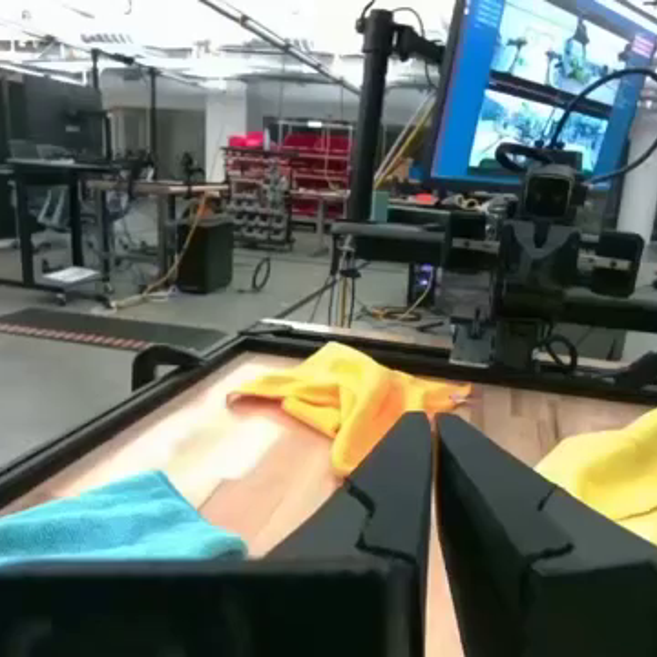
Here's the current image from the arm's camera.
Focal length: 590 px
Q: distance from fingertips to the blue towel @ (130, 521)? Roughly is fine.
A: 0.25 meters.
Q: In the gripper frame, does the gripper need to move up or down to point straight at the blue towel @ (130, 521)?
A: Down.
